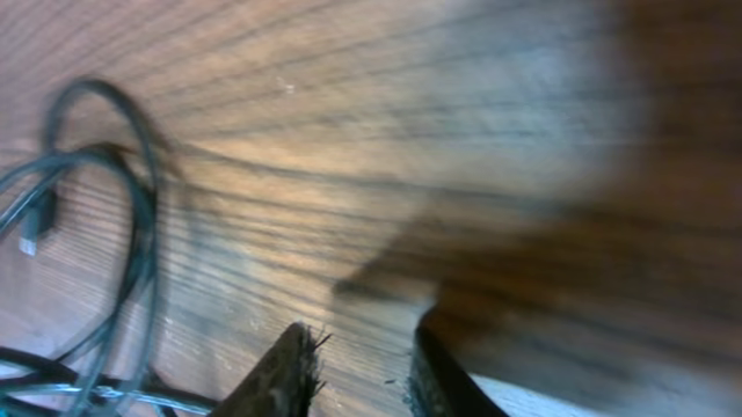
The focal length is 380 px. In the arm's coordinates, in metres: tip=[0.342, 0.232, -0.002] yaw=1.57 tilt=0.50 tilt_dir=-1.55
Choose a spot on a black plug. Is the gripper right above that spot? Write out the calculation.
Black plug: at (39, 218)
Going straight down, the gripper lands at: (382, 323)
Gap right in the image ≈ -0.212 m
Gap up in the image ≈ -0.022 m, after correcting for the viewing angle (in raw pixels, the point is above the landing spot)
Image right, in the arm's axes = (cos(yaw), sin(yaw)) = (cos(1.57), sin(1.57)) = (0.001, 1.000)
Image up, in the arm's axes = (-sin(yaw), cos(yaw)) = (-1.000, 0.001)
Move = gap right × image right + gap up × image up = -0.212 × (0.001, 1.000) + (-0.022) × (-1.000, 0.001) = (0.022, -0.212) m
New position = tip + move = (0.342, 0.232) + (0.022, -0.212) = (0.364, 0.020) m
Distance to move = √(0.022² + (-0.212)²) = 0.213 m
Lined up (within 0.02 m)? 0.213 ≥ 0.02, so no
